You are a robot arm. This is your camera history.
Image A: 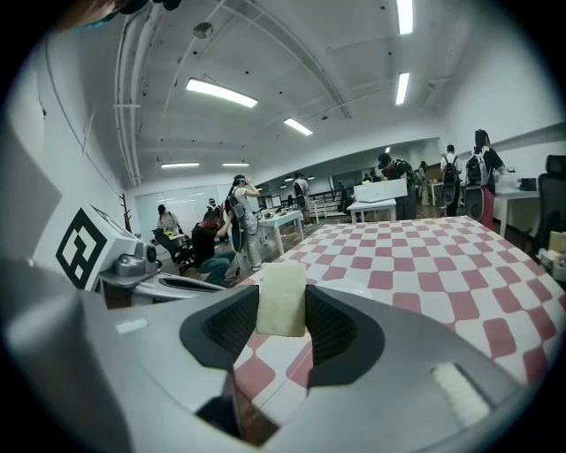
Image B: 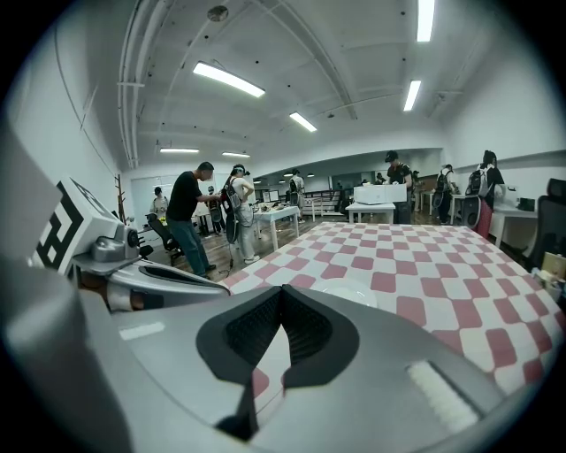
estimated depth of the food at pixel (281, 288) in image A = 0.10 metres
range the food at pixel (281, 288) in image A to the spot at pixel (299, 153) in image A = 5.41 metres
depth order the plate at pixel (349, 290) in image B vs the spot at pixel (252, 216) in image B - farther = the spot at pixel (252, 216) in image B
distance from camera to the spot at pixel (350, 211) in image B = 1.60 metres
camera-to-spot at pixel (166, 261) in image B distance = 2.34 metres
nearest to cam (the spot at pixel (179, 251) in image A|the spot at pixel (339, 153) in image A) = the spot at pixel (179, 251) in image A
